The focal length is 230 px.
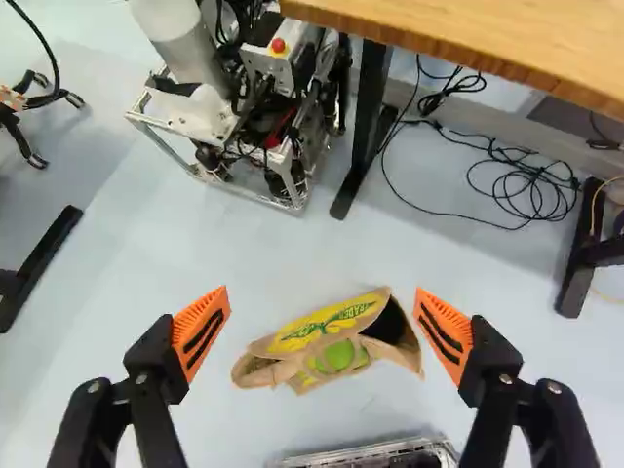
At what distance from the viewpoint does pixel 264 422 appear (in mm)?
802

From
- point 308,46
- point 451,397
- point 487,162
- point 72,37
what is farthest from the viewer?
point 72,37

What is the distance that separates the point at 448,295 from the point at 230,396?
2.886ft

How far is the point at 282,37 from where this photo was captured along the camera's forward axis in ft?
1.808

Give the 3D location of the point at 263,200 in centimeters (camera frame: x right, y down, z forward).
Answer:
(-22.6, -17.4, 93.3)

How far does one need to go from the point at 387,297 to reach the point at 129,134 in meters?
1.470

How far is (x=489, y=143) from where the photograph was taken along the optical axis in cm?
102.5

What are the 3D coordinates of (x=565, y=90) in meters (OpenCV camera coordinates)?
(0.290, -0.181, 0.262)

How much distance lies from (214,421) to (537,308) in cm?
123.5

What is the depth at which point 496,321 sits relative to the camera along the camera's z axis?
2.755ft

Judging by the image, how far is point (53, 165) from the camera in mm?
1168

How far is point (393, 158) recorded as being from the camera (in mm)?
1039

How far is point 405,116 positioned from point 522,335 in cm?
101.9

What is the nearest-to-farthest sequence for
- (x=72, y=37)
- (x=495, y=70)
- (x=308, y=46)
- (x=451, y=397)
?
(x=495, y=70)
(x=308, y=46)
(x=451, y=397)
(x=72, y=37)

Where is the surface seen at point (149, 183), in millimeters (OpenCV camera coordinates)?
(-801, -282, 1086)

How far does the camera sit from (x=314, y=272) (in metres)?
0.923

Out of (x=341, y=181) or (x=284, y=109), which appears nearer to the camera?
(x=284, y=109)

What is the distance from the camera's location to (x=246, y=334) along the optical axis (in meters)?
0.880

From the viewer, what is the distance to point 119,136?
3.867ft

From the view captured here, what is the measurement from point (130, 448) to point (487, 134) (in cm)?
188.4

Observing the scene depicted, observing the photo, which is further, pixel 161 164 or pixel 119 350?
pixel 161 164

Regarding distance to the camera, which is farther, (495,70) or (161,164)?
(161,164)

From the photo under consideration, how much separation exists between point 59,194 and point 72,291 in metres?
0.518
